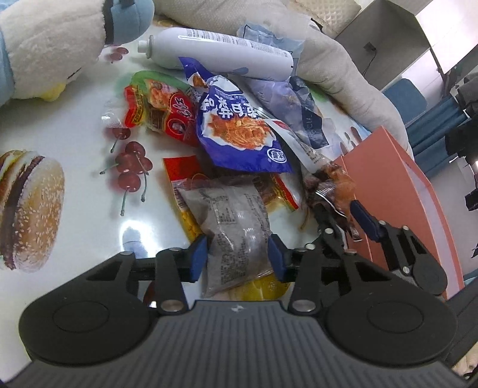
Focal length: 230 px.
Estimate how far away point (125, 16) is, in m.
0.13
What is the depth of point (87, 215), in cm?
13.0
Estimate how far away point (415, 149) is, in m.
1.75
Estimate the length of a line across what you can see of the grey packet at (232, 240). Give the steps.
Real span ≈ 8.7 cm
Endpoints: (218, 179), (242, 285)
Apparent span = √((242 - 218)² + (285 - 179)²) = 109 px
